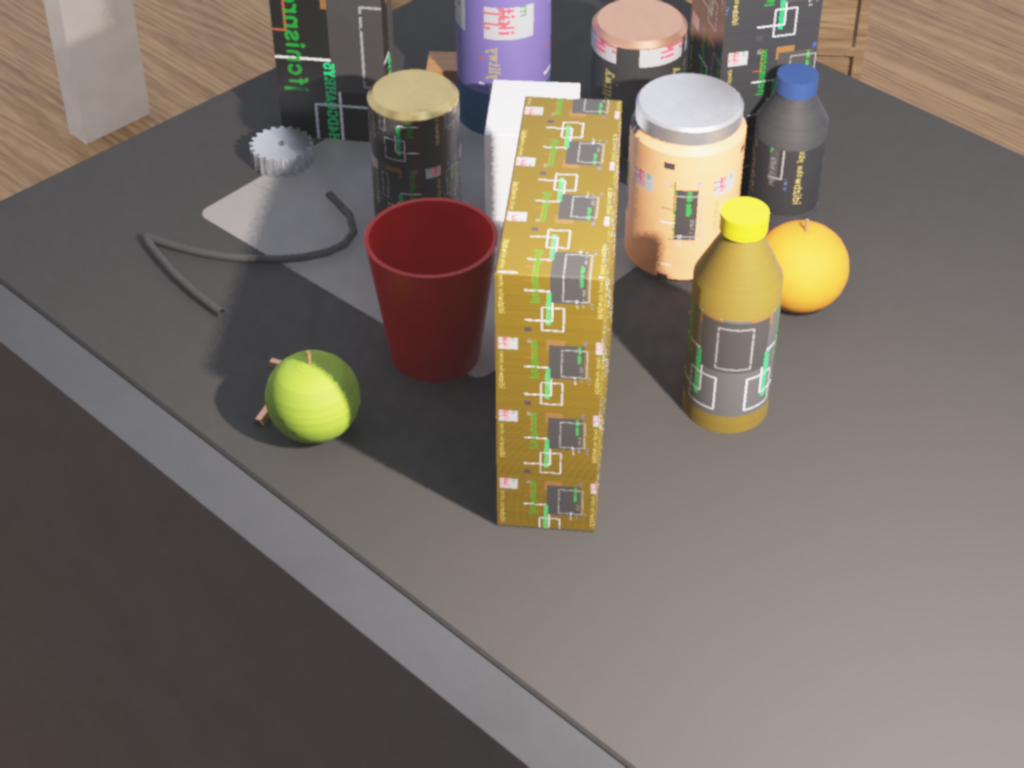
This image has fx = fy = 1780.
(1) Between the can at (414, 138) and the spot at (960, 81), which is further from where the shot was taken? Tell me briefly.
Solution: The spot at (960, 81) is deeper.
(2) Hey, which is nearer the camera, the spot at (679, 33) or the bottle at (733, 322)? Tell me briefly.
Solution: Pretty sure it's the bottle at (733, 322).
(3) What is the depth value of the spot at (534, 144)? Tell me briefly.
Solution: Close to 1.1 metres.
